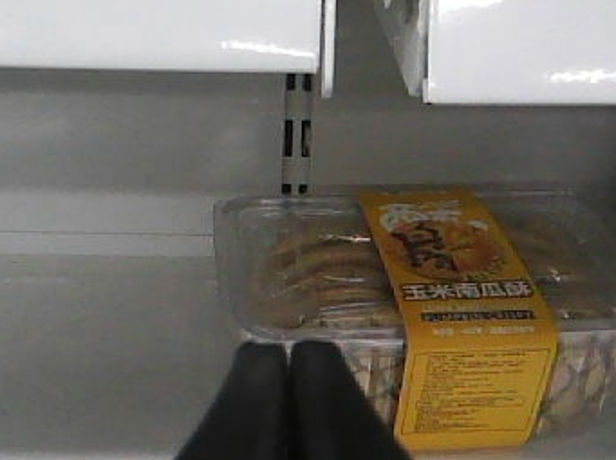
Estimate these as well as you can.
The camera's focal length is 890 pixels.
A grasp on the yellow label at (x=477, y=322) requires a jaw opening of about three inches.
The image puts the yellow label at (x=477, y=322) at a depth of seventeen inches.
